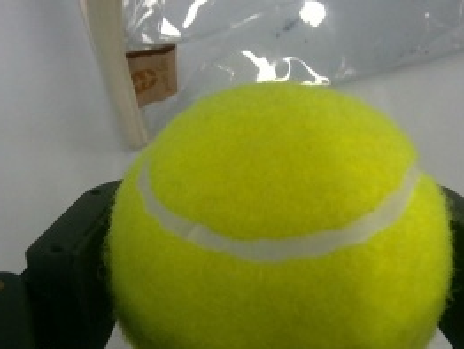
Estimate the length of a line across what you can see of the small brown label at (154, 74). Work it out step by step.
True size ≈ 1.6 cm
Edge pixels: (132, 81), (176, 69)
Size in pixels = √((176 - 132)² + (81 - 69)²) = 46 px
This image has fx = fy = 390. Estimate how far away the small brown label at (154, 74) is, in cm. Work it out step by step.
Distance from the camera = focal length · true size / size in pixels = 390 · 1.6 / 46 = 13.6 cm
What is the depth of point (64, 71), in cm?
17.9
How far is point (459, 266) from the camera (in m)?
0.083
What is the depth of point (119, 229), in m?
0.073
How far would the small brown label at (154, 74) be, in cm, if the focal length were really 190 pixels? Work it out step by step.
Distance from the camera = focal length · true size / size in pixels = 190 · 1.6 / 46 = 6.6 cm
